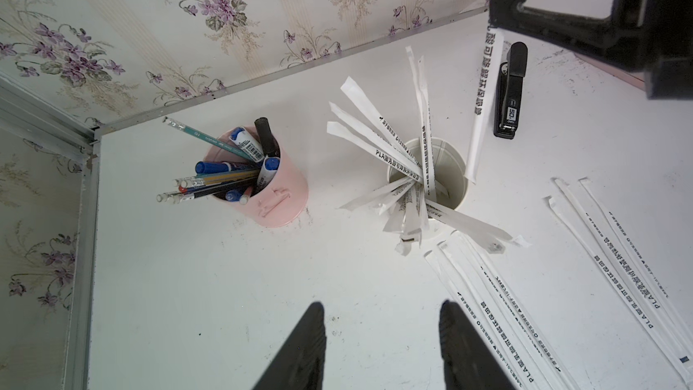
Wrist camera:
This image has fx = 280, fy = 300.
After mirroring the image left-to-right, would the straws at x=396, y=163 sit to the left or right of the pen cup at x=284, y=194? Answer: left
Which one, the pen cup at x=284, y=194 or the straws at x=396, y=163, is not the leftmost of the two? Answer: the straws
